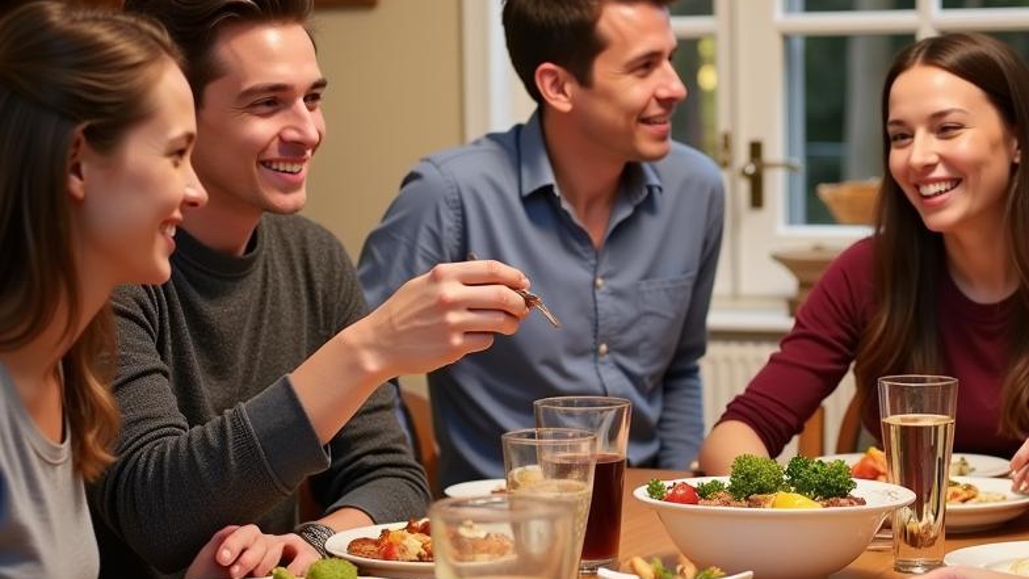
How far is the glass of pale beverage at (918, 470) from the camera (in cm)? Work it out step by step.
Edges: (917, 375), (917, 573)
Physical span ≈ 19.7 cm
Span in pixels = 573 − 375 = 198 px
Focal length ≈ 1800 px
Distance from the camera = focal length × physical span ÷ span in pixels = 1800 × 19.7 ÷ 198 = 179.1 cm
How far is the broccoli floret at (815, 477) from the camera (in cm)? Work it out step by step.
Edges: (783, 473), (856, 483)
Physical span ≈ 7.1 cm
Span in pixels = √((856 − 783)² + (483 − 473)²) = 74 px
Distance from the camera = focal length × physical span ÷ span in pixels = 1800 × 7.1 ÷ 74 = 172.7 cm
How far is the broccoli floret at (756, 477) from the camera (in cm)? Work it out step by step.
Edges: (728, 477), (784, 477)
Physical span ≈ 5.5 cm
Span in pixels = 784 − 728 = 56 px
Distance from the camera = focal length × physical span ÷ span in pixels = 1800 × 5.5 ÷ 56 = 176.8 cm
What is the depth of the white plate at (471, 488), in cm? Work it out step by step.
Edges: (444, 493), (506, 485)
Physical span ≈ 7.3 cm
Span in pixels = √((506 − 444)² + (493 − 485)²) = 63 px
Distance from the camera = focal length × physical span ÷ span in pixels = 1800 × 7.3 ÷ 63 = 208.6 cm
